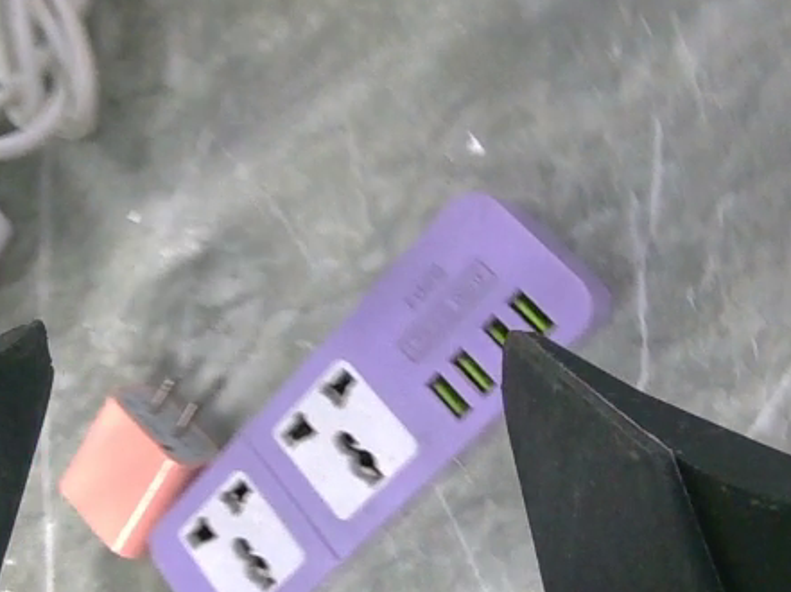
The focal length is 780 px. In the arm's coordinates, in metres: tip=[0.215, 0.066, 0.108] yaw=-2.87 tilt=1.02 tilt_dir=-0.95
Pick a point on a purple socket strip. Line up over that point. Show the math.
Purple socket strip: pixel (384, 404)
Where the gripper would land: (419, 331)
Offset right in the picture ≈ -0.011 m
Offset up in the picture ≈ -0.021 m
Picture right, in the arm's axes = (cos(yaw), sin(yaw)) = (cos(-2.87), sin(-2.87)) = (-0.963, -0.268)
Picture up, in the arm's axes = (-sin(yaw), cos(yaw)) = (0.268, -0.963)
Move = offset right × picture right + offset up × picture up = -0.011 × (-0.963, -0.268) + (-0.021) × (0.268, -0.963) = (0.005, 0.023) m
New position = tip + move = (0.215, 0.066) + (0.005, 0.023) = (0.220, 0.089) m
Distance to move = √(0.005² + 0.023²) = 0.024 m
Lined up before the move (within 0.02 m)? 0.024 ≥ 0.02, so no
